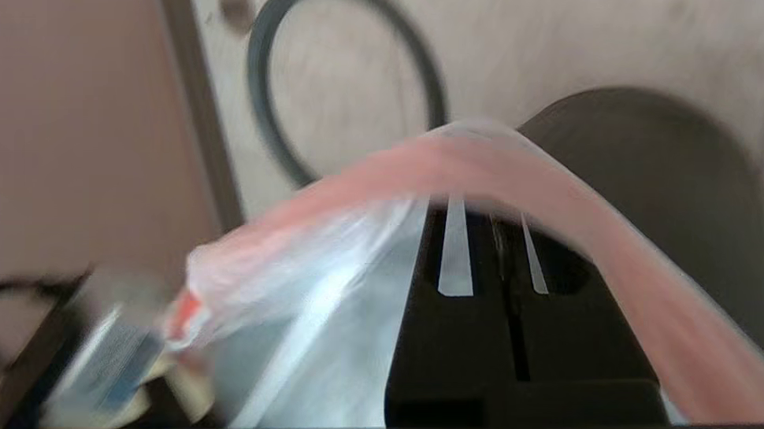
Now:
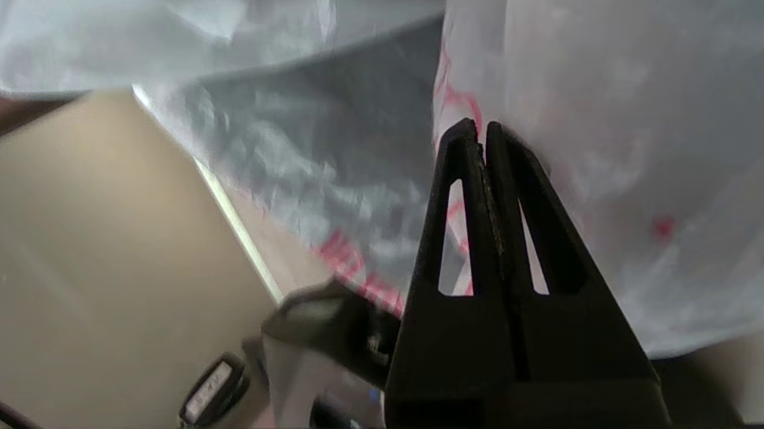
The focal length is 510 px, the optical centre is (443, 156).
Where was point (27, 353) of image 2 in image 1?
out of view
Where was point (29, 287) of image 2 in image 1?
out of view
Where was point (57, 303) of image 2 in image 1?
out of view
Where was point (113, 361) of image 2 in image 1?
out of view
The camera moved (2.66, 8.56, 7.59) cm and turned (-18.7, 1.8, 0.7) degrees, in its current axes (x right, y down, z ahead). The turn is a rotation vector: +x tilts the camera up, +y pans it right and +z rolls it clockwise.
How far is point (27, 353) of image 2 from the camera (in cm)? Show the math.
Match in image 1: out of view, so can't triangulate
Depth by eye ≈ 93.4 cm
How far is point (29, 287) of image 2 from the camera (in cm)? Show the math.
Match in image 1: out of view, so can't triangulate
Depth by eye ≈ 90.5 cm
